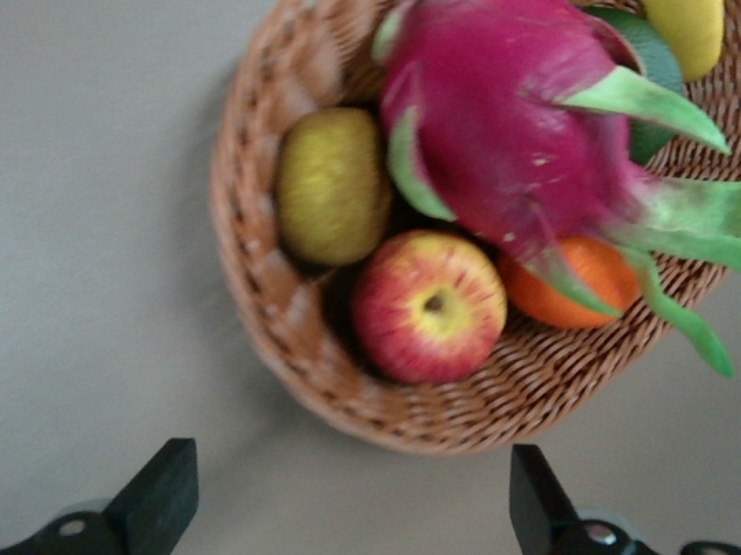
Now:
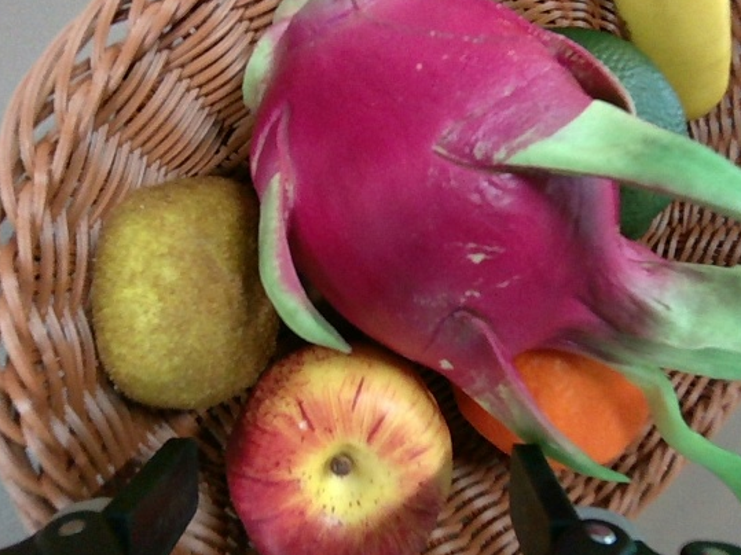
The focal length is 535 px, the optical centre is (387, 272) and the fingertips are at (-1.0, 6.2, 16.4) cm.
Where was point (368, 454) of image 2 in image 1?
[454, 296]
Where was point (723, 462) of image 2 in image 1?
[686, 320]
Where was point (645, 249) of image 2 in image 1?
[644, 170]
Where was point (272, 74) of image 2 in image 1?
[401, 38]
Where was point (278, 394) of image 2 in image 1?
[396, 255]
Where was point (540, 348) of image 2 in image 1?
[570, 234]
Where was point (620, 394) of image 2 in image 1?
[620, 273]
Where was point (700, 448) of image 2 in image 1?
[671, 309]
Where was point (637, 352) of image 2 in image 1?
[633, 236]
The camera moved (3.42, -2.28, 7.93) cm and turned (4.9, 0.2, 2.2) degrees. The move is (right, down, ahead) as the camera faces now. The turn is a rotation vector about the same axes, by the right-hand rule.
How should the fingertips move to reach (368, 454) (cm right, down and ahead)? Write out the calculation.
In image 1: (454, 296)
Lens distortion: small
Without the rotation = (454, 296) rotated by (-4.9, -0.2, -2.2) degrees = (454, 340)
Disparity in y = 340 - 454 = -114 px
Pixels from centre = 340 - 272 = 68 px
Depth = (focal length · move down - pixels from centre · move ahead) / disparity = (535 · (-2.28) - 68 · 7.93) / (-114) = (-1219.8 - 539.24) / (-114) = -1759.04 / (-114) = 15.4 cm
Right of the camera = (x - centre x) · depth / focal length = (368 - 387) · 15.4 / 535 = -0.5 cm
Down from the camera = (y - centre y) · depth / focal length = (454 - 272) · 15.4 / 535 = 5.2 cm
From the fingertips = (right, down, depth) - fingertips = (-0.5, 5.2, 15.4) - (-1.0, 6.2, 16.4) = (0.5, -1.0, -1.0) cm
Between the fingers? maybe
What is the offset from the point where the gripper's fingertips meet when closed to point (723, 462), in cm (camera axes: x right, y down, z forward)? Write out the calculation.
In image 1: (686, 320)
Lens distortion: small
Without the rotation = (686, 320) rotated by (-4.9, -0.2, -2.2) degrees = (689, 355)
Disparity in y = 355 - 462 = -107 px
Pixels from centre = 355 - 272 = 83 px
Depth = (focal length · move down - pixels from centre · move ahead) / disparity = (535 · (-2.28) - 83 · 7.93) / (-107) = (-1219.8 - 658.19) / (-107) = -1877.99 / (-107) = 17.6 cm
Right of the camera ≈ 11.2 cm
Down from the camera ≈ 6.3 cm
From the fingertips = (right, down, depth) - fingertips = (11.2, 6.3, 17.6) - (-1.0, 6.2, 16.4) = (12.2, 0.1, 1.2) cm
Between the fingers? no
